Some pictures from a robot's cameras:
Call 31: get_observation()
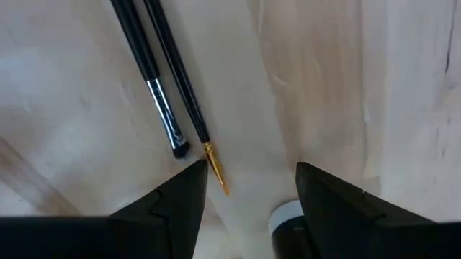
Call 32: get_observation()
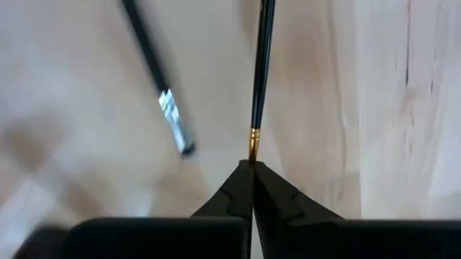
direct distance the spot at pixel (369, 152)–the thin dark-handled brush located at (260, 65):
3.3 inches.
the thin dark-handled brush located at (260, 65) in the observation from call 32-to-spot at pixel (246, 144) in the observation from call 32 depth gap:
1.1 inches.
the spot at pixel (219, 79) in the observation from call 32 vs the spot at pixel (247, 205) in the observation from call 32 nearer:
The spot at pixel (247, 205) in the observation from call 32.
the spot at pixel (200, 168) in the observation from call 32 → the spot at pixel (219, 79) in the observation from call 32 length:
2.1 inches.
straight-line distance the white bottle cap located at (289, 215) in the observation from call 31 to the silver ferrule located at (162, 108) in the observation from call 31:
3.3 inches.
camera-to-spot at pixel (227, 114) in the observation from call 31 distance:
3.8 inches.
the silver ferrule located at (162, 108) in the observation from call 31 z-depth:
3.6 inches.
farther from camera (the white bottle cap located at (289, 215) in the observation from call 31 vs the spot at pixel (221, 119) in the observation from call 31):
The white bottle cap located at (289, 215) in the observation from call 31.
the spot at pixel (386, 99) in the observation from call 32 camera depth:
4.5 inches.
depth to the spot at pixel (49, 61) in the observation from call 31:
3.2 inches.
